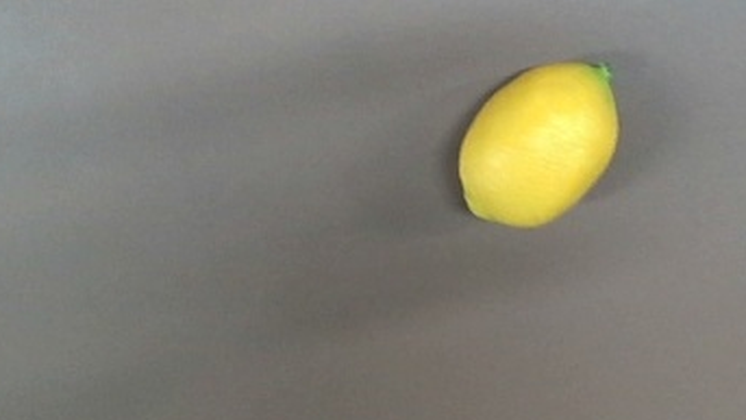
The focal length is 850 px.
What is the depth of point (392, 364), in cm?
46.0
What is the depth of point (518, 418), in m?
0.47
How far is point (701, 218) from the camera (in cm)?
43.3
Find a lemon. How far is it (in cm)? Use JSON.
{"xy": [540, 142], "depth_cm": 37.0}
